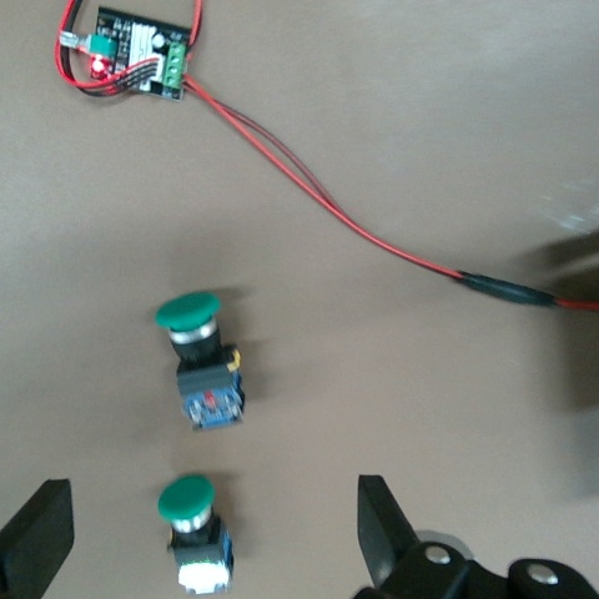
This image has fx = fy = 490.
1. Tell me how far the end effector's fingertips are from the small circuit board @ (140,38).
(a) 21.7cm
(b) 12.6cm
(a) 21.7cm
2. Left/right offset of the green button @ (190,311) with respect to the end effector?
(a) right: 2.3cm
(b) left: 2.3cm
(b) left: 2.3cm
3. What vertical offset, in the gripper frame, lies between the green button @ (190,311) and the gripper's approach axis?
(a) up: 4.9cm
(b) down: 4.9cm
(a) up: 4.9cm
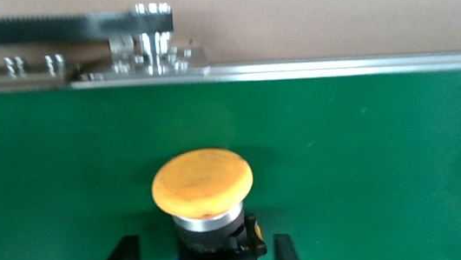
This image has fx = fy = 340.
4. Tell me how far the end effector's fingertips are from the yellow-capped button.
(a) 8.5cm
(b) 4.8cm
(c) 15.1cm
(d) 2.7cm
(b) 4.8cm
